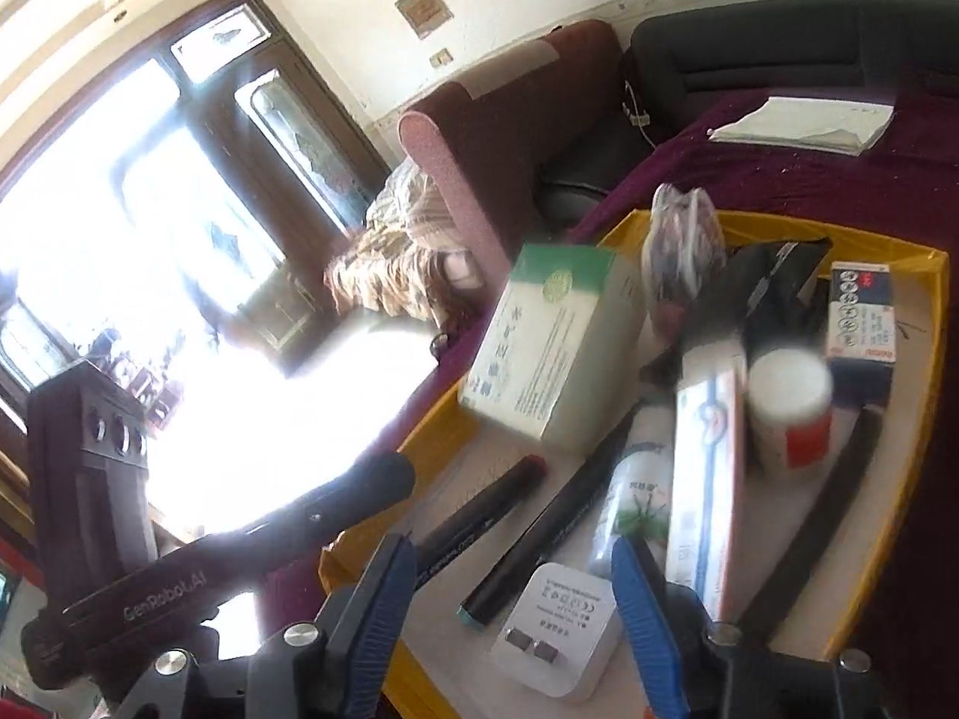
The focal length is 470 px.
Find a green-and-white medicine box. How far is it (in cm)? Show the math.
Pixel: (557, 342)
Edges: (523, 436), (606, 248)
Span in the image = √((606 - 523)² + (436 - 248)²) = 206 px
Actual span ≈ 9.9 cm
Distance = focal length · actual span / span in the image = 470 · 9.9 / 206 = 22.6 cm
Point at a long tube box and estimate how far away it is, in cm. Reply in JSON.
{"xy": [708, 493], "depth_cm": 14.5}
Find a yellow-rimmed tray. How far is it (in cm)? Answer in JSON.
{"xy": [907, 474], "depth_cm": 11.3}
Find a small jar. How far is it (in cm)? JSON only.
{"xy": [791, 410], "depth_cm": 13.8}
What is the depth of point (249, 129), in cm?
209.2
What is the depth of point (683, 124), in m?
1.15
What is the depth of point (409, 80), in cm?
205.4
